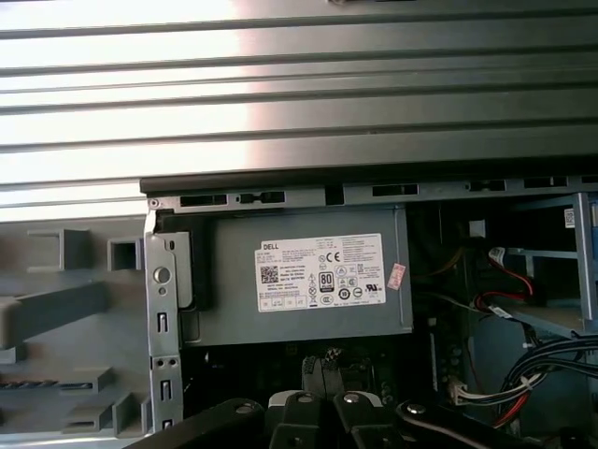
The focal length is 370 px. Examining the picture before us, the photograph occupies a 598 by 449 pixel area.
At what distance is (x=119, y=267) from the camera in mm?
344

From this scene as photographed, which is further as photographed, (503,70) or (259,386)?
(503,70)

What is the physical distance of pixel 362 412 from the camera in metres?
0.104

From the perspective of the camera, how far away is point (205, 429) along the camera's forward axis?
92 mm

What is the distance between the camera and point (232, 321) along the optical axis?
22.2 cm

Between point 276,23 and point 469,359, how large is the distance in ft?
1.301

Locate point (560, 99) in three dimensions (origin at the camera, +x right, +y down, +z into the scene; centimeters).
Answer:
(28.1, -13.9, 39.2)

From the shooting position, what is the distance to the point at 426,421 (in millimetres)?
99

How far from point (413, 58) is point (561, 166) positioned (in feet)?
0.744

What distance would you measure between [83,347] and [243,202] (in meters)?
0.274

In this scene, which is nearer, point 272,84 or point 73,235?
point 73,235

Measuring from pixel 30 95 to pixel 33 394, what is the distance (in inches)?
11.98

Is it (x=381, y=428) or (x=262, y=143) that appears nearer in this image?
(x=381, y=428)

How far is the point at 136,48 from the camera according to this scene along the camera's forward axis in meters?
0.383

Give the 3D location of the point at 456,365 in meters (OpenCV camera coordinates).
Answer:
(0.154, 0.132, 0.357)

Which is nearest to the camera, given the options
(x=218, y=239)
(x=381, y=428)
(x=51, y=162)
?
(x=381, y=428)

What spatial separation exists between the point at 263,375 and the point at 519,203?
10.75 inches

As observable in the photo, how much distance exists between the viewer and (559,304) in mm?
286

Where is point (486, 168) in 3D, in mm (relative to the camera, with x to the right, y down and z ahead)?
(111, -36, 216)

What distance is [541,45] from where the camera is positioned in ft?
1.290

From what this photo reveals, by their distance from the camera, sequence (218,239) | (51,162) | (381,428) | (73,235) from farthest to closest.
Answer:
1. (51,162)
2. (73,235)
3. (218,239)
4. (381,428)

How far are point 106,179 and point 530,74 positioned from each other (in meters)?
0.460

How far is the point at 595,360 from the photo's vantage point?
35.7cm
